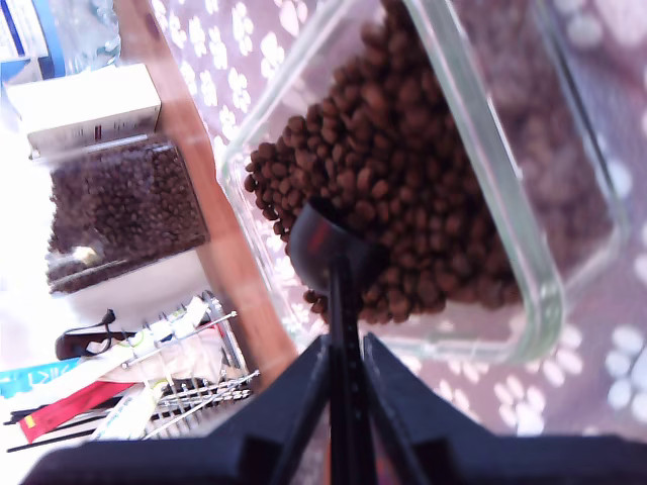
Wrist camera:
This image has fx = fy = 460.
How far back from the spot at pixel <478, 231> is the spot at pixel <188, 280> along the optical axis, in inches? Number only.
20.1

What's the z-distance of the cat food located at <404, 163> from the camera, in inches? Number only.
6.7

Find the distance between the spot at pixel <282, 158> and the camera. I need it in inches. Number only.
9.4

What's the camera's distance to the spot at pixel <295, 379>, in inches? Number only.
4.0

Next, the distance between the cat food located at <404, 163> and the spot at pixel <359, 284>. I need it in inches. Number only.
2.2

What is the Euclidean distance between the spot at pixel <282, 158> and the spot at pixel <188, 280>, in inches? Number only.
18.4

